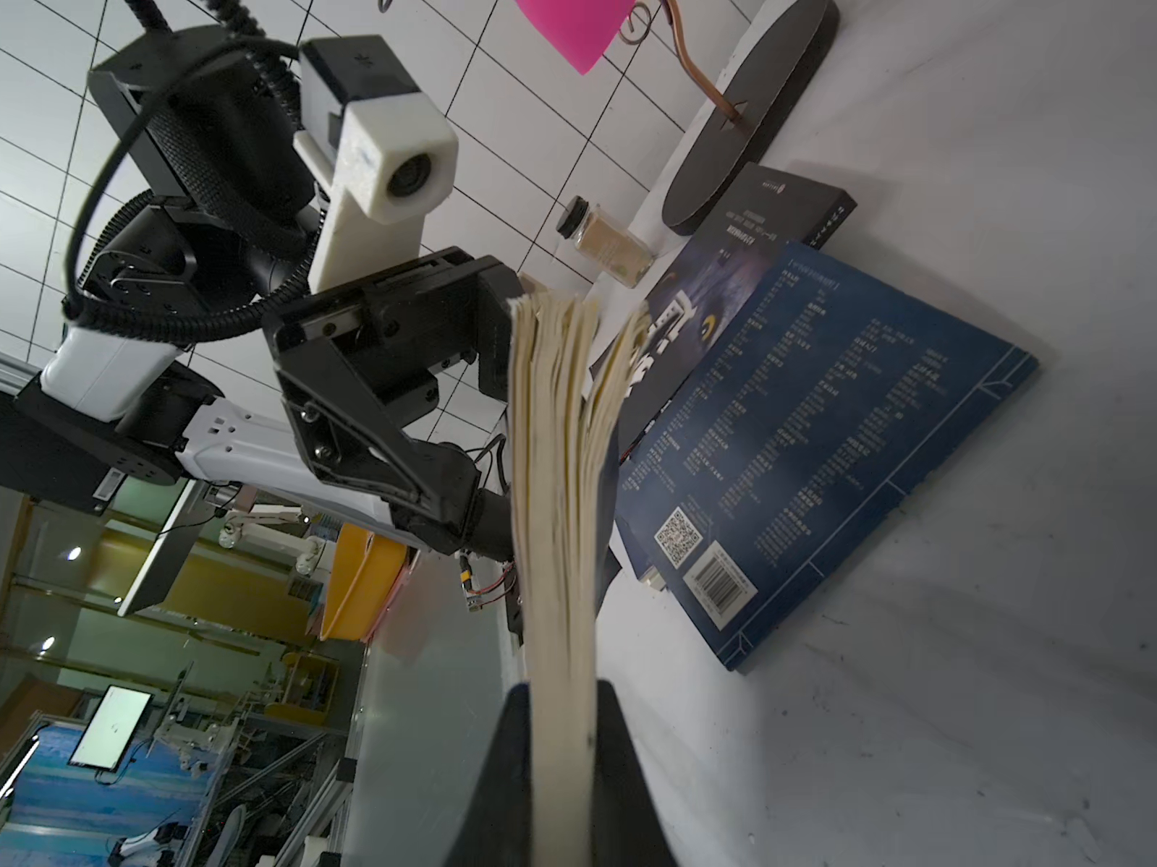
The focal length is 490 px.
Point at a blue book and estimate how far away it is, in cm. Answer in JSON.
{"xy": [843, 386], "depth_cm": 22.9}
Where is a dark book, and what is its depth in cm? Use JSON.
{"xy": [776, 208], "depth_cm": 32.2}
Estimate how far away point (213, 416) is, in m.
0.452
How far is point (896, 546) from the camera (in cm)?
20.9
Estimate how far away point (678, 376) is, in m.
0.329
